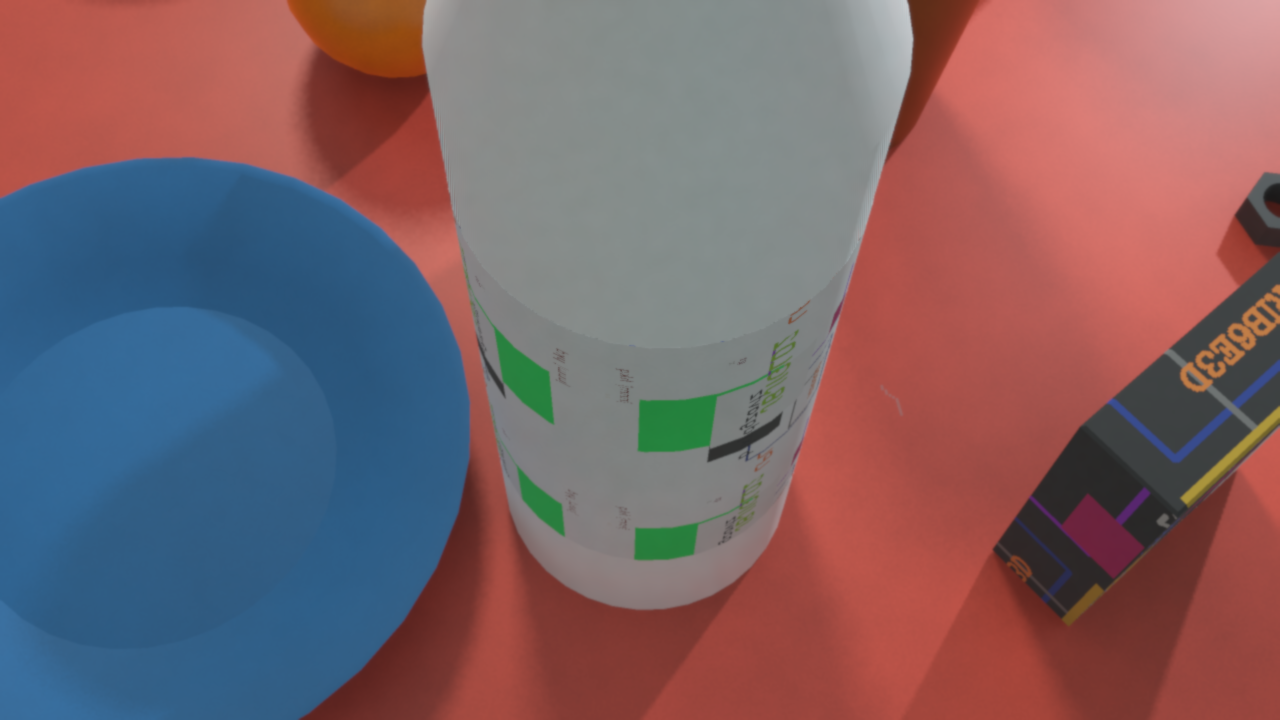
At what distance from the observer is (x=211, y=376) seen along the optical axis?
0.40 meters

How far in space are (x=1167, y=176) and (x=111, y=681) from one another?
1.080 ft

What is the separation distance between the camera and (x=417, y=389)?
0.38 m

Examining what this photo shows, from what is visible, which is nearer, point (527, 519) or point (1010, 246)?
point (527, 519)

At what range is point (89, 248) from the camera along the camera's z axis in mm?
404

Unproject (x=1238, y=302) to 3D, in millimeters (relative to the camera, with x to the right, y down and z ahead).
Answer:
(134, -13, 322)

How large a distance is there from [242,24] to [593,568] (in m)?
0.22

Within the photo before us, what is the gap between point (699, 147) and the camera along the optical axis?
7.79 inches

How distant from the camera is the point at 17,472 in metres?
0.38

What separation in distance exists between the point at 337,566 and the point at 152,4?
0.672 ft

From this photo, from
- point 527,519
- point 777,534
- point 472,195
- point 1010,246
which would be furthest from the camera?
point 1010,246

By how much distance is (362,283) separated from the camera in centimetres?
39.6

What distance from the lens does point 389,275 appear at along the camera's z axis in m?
0.39

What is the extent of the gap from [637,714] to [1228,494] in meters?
0.17

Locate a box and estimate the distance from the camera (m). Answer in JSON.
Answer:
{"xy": [1153, 452], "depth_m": 0.306}

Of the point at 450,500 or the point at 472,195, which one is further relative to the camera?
the point at 450,500

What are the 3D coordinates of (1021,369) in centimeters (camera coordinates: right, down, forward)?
(10.7, 0.3, 40.6)

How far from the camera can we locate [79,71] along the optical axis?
0.45 m
